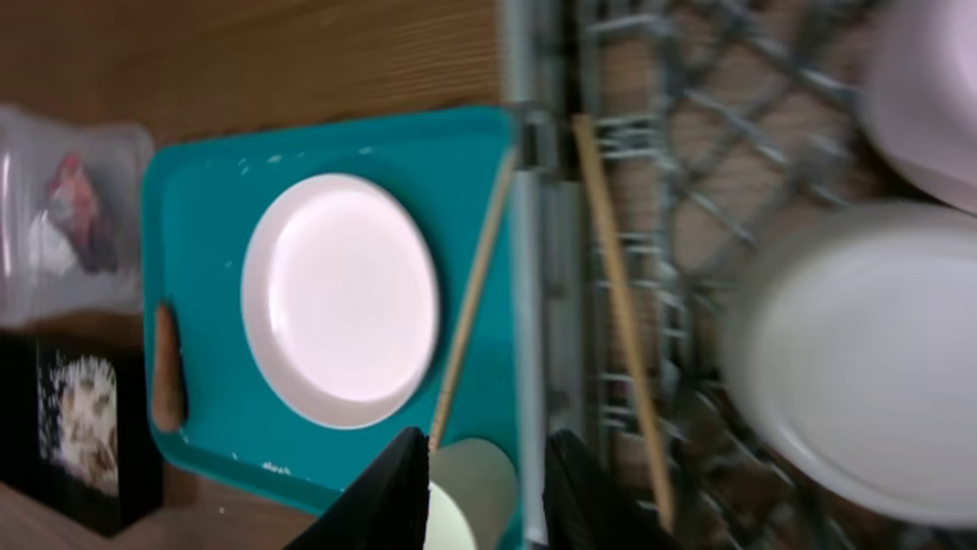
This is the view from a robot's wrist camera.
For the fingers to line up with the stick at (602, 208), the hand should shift 60 mm right.
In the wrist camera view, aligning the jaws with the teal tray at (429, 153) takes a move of 40 mm left and 4 mm up.
